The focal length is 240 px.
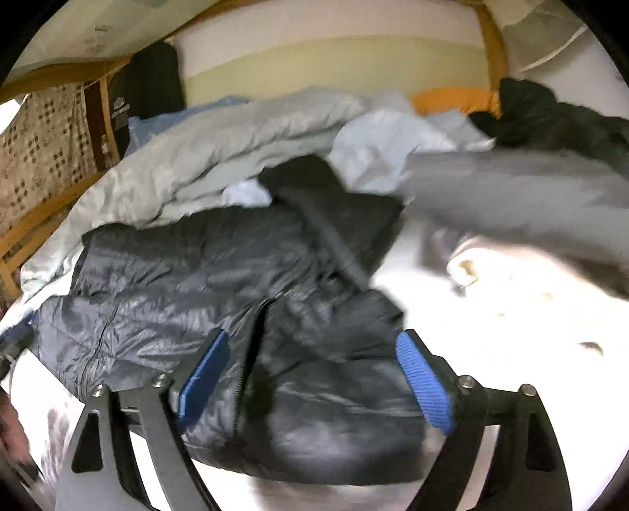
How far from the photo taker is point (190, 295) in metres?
0.245

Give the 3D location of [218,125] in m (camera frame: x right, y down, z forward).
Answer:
(-0.295, -0.432, 0.617)

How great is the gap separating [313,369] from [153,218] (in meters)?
0.688

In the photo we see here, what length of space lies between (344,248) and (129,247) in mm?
355

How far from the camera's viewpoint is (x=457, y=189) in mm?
154

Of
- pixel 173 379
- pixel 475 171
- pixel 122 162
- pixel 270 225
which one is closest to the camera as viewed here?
pixel 173 379

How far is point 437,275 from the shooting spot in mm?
237

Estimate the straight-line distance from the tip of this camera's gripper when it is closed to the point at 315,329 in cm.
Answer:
5.2

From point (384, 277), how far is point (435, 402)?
19.5 cm

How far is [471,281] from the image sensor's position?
0.606 ft

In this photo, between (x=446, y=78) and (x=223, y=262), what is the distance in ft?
3.734

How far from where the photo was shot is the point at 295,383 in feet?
0.471

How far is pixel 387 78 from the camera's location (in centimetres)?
74.5

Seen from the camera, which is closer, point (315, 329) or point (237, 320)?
point (315, 329)

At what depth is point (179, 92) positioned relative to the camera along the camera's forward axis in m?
0.786

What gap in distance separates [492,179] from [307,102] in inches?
25.69

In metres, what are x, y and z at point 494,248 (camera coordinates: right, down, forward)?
(0.148, -0.014, 0.157)

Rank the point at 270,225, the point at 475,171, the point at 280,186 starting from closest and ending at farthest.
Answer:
the point at 475,171 < the point at 270,225 < the point at 280,186

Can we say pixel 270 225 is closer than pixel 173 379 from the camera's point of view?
No

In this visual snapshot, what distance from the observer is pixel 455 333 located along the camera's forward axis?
0.173 m

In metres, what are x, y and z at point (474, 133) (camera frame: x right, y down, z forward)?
(0.467, -0.383, 0.507)

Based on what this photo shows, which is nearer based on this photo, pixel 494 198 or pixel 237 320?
pixel 494 198

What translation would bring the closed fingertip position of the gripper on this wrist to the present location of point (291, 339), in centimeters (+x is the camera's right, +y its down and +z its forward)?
(-1.8, 1.9, 4.6)

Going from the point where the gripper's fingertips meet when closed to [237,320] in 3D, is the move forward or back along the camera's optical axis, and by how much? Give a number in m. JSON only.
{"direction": "forward", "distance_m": 0.074}

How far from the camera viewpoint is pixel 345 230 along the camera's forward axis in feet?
0.757

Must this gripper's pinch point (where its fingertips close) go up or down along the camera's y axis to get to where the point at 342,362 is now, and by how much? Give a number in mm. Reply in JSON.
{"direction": "down", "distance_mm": 30}

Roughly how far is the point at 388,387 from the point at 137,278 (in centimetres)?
35.5
